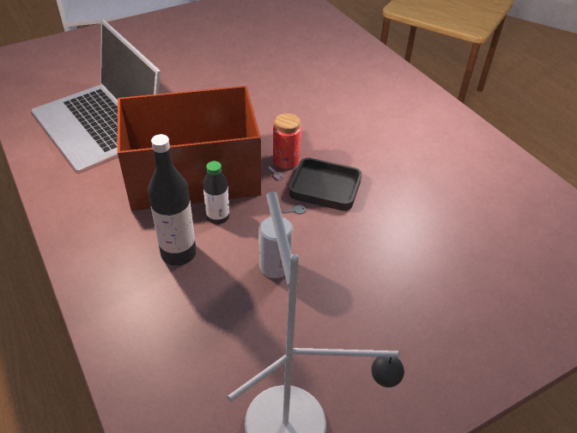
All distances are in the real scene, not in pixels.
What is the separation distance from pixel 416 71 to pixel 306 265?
826mm

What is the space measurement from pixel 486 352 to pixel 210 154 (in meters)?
0.67

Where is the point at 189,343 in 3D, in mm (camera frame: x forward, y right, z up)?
(1078, -185, -236)

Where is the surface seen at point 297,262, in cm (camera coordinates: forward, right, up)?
(66.4, 1.0, -5.2)

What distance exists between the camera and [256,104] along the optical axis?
161.3cm

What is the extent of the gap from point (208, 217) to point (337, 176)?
0.33m

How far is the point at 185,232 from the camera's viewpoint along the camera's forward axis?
1149mm

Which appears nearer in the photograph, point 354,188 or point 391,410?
point 391,410

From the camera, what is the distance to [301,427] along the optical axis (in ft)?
3.15

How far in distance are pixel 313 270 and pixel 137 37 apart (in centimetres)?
108.3

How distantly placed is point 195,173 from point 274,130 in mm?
221

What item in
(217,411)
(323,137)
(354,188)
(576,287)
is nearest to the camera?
(217,411)

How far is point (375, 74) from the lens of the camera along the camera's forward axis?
1734mm

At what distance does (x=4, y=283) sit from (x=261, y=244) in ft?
4.05

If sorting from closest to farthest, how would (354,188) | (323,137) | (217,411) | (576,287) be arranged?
(217,411) < (576,287) < (354,188) < (323,137)

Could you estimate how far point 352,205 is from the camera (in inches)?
52.78

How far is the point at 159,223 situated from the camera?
3.686 ft

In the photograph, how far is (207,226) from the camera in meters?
1.29

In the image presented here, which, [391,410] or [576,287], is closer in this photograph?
[391,410]

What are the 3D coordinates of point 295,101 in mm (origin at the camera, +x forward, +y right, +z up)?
(1626, 20, 320)

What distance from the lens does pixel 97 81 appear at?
5.495 feet

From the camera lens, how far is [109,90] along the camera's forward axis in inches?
63.06

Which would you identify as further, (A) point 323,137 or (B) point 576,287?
(A) point 323,137
